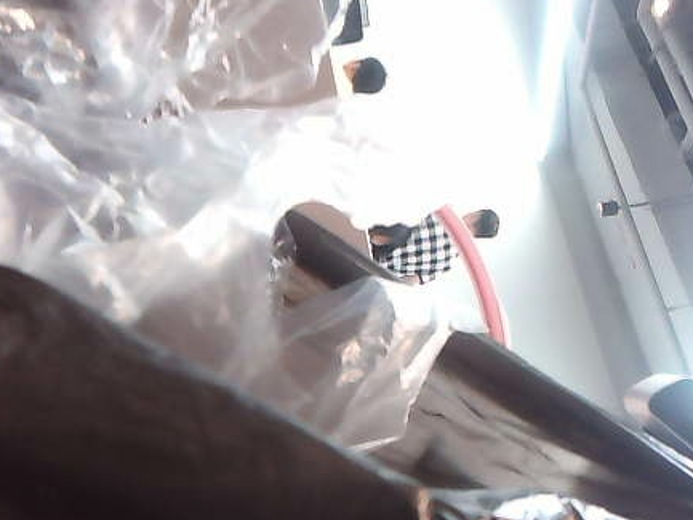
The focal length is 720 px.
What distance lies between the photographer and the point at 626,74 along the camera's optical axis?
19.044 ft

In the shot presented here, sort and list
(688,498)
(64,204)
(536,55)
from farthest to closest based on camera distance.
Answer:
(536,55) → (688,498) → (64,204)

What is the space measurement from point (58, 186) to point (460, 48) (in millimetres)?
6196

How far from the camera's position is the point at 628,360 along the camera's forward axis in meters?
5.245

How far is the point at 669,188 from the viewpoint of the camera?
16.801 feet

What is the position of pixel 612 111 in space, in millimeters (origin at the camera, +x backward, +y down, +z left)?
(-5613, -1152, -2058)

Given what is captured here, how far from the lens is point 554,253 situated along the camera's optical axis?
19.247 feet

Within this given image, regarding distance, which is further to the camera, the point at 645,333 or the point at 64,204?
the point at 645,333

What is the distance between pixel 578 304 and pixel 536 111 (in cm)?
185.1

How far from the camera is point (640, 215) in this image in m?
5.074

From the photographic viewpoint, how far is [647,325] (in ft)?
16.515

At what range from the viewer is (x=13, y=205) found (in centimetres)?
16.0

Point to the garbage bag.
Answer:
(178, 504)

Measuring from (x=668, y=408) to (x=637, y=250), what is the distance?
5094 mm

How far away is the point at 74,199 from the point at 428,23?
238.57 inches

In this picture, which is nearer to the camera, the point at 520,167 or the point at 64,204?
the point at 64,204

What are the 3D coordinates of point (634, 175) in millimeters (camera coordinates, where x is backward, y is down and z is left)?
(-5254, -619, -2102)

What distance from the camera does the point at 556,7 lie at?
18.192 feet
